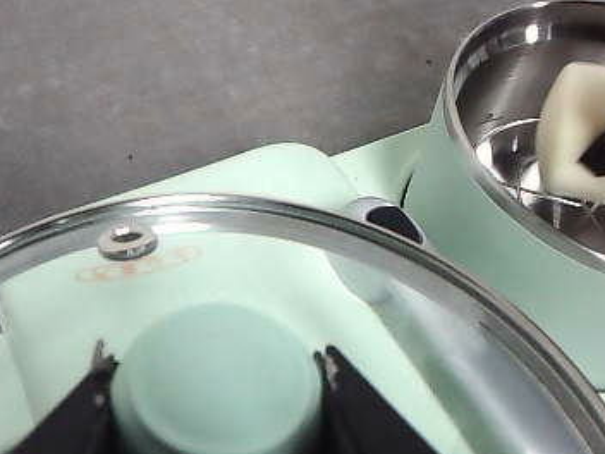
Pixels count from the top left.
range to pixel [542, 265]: 30.5 centimeters
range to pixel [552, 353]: 16.1 centimeters
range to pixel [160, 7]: 54.9 centimeters
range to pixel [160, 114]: 48.9 centimeters
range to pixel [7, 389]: 22.6 centimeters
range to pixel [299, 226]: 17.8 centimeters
